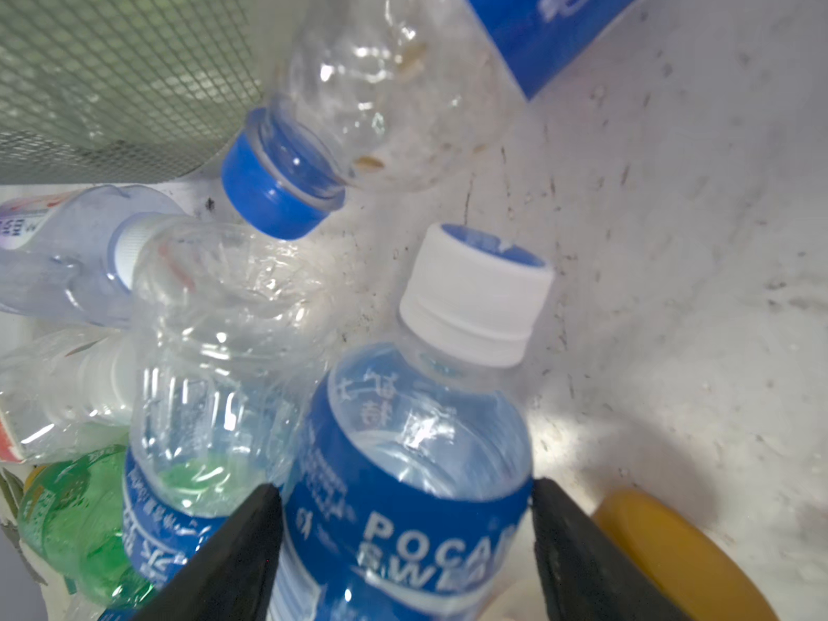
Query: Using column numbers that increase to the right, is the column of the white cap at (145, 224) the smaller number compared with the bottle at (407, 488)?
Result: Yes.
Query: Would choosing the bottle at (407, 488) be an error if the request was for whichever of the bottle at (407, 488) and the white cap at (145, 224) is further right in the image?
Result: No.
Query: Consider two claims. First: the white cap at (145, 224) is farther from the lens than the bottle at (407, 488). Second: the bottle at (407, 488) is farther from the lens than the white cap at (145, 224). Which one is correct, the first claim or the second claim?
Result: The first claim.
Query: If the gripper always grabs whichever remaining object is closest to the camera, would it grab the white cap at (145, 224) earlier than the bottle at (407, 488)?
Result: No.
